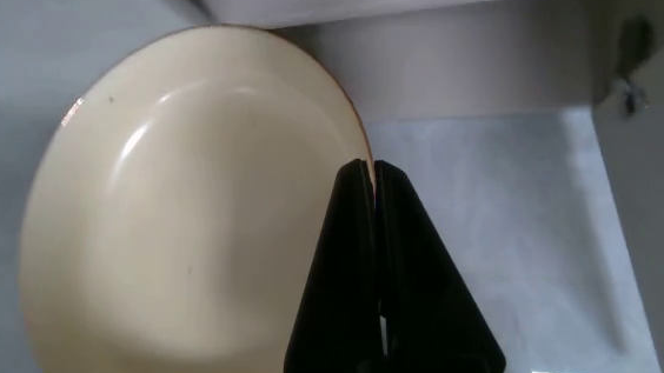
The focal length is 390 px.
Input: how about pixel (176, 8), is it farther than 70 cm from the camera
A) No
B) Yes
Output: A
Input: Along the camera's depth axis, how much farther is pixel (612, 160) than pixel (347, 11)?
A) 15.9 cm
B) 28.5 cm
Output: A
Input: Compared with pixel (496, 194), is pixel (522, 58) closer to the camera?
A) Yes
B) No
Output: A
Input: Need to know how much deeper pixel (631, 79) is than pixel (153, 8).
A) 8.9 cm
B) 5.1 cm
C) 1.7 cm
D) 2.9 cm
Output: A
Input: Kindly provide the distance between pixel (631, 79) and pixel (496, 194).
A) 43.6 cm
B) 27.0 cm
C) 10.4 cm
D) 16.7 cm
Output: B
